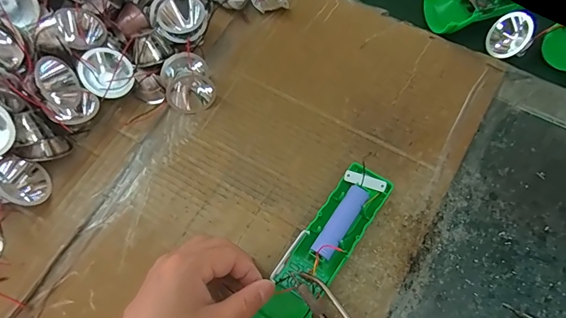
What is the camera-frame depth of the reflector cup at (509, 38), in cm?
37.2
